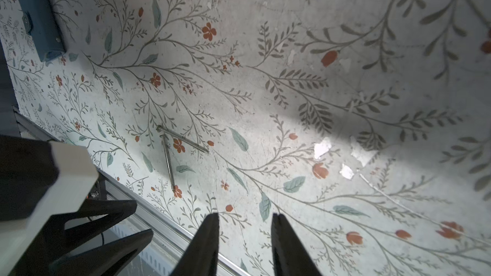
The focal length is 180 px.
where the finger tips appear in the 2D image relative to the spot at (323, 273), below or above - Above.
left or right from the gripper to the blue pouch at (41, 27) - Left.
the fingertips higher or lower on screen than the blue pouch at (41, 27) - Lower.
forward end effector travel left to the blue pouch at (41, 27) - 9 inches.
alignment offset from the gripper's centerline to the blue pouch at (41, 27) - 12 inches to the left; 3 inches up.
